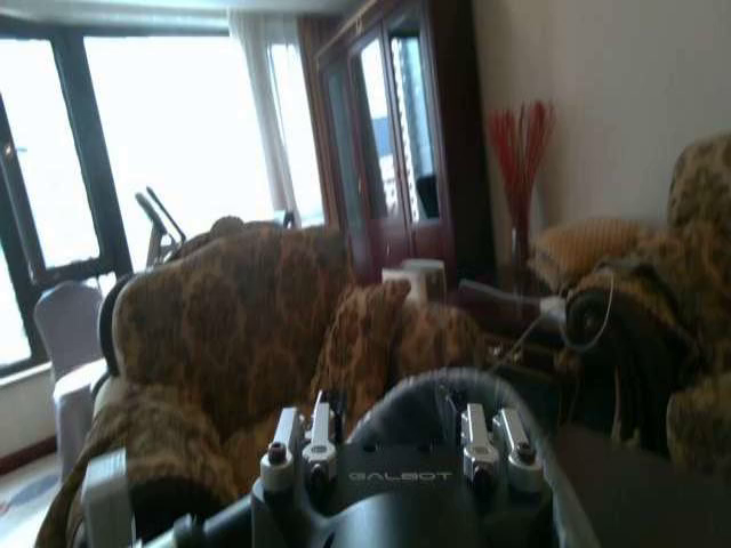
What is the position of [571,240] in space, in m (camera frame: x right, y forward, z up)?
(0.982, 1.794, 0.143)

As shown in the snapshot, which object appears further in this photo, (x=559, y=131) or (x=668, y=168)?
(x=559, y=131)

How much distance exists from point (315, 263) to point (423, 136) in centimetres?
131.4

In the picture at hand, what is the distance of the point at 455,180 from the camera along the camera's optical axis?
250.4 centimetres

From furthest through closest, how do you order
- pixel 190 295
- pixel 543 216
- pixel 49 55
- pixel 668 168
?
pixel 49 55, pixel 543 216, pixel 668 168, pixel 190 295

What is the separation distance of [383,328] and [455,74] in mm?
1683

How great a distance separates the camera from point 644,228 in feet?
5.513

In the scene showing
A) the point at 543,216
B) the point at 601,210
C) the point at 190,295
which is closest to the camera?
the point at 190,295

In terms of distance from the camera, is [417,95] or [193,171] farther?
[193,171]

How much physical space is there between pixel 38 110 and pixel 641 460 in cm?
390.8

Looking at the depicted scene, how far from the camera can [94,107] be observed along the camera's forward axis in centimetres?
292.5

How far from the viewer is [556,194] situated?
2.277 meters

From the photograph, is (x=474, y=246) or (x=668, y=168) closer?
(x=668, y=168)

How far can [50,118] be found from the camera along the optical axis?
2.839 m

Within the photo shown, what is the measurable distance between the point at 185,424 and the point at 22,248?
9.275ft

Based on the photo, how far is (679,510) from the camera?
69.8 cm

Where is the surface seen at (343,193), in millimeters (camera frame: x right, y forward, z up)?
(-257, 3683, 641)

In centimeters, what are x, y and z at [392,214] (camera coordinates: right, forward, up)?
(18.9, 304.5, 40.4)

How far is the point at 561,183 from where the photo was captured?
224.6 cm

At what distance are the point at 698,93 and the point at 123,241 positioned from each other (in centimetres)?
381.7

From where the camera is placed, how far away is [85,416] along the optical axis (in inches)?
91.24

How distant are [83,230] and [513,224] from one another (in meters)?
3.245

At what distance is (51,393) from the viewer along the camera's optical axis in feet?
9.935
